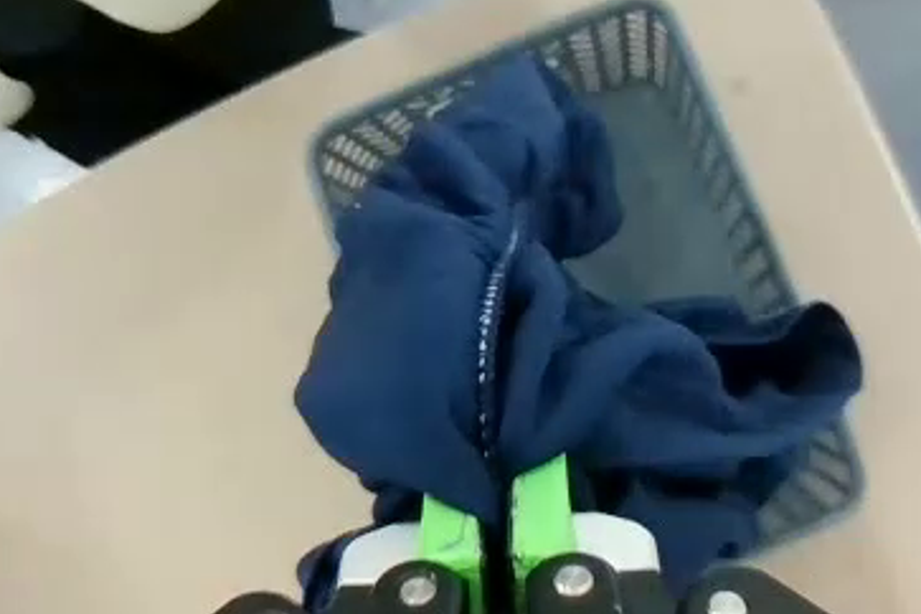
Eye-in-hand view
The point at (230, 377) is 0.0 centimeters above the table.
